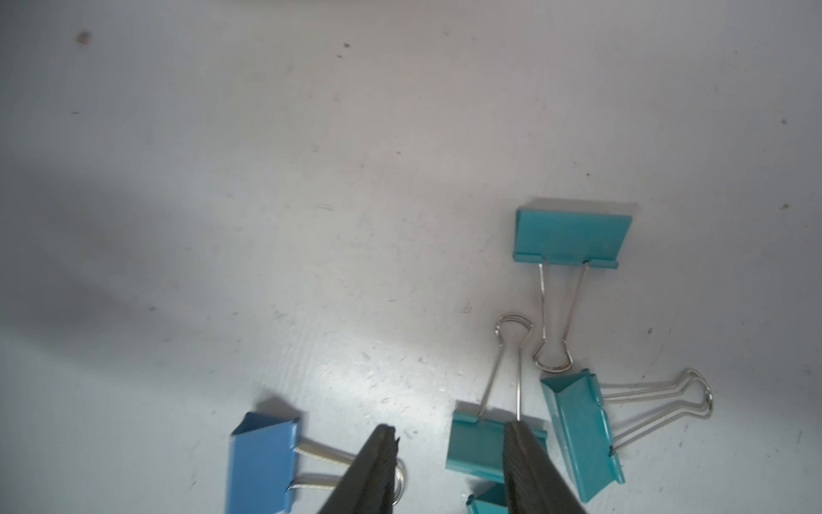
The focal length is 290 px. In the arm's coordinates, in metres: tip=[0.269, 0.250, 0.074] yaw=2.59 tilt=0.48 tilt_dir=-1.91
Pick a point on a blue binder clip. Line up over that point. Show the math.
Blue binder clip: pixel (572, 232)
Going straight down, the gripper lands at: (442, 366)
Error right in the image ~ 0.062 m
Error up in the image ~ 0.067 m
Image right, in the arm's axes = (cos(yaw), sin(yaw)) = (cos(2.59), sin(2.59)) = (-0.852, 0.524)
Image up, in the arm's axes = (-sin(yaw), cos(yaw)) = (-0.524, -0.852)
Move = error right * image right + error up * image up = 0.062 * (-0.852, 0.524) + 0.067 * (-0.524, -0.852) = (-0.088, -0.025) m
New position = tip + move = (0.269, 0.250) + (-0.088, -0.025) = (0.181, 0.225) m
Length of the move = sqrt((-0.088)**2 + (-0.025)**2) = 0.091 m
Already lined up (within 0.02 m)? 0.091 >= 0.02, so no
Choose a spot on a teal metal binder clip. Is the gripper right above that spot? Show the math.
Teal metal binder clip: pixel (589, 443)
Going straight down, the gripper lands at: (442, 366)
Error right in the image ~ 0.072 m
Error up in the image ~ -0.030 m
Image right, in the arm's axes = (cos(yaw), sin(yaw)) = (cos(2.59), sin(2.59)) = (-0.852, 0.524)
Image up, in the arm's axes = (-sin(yaw), cos(yaw)) = (-0.524, -0.852)
Move = error right * image right + error up * image up = 0.072 * (-0.852, 0.524) + (-0.030) * (-0.524, -0.852) = (-0.046, 0.063) m
New position = tip + move = (0.269, 0.250) + (-0.046, 0.063) = (0.223, 0.313) m
Length of the move = sqrt((-0.046)**2 + 0.063**2) = 0.078 m
Lined up (within 0.02 m)? 0.078 >= 0.02, so no
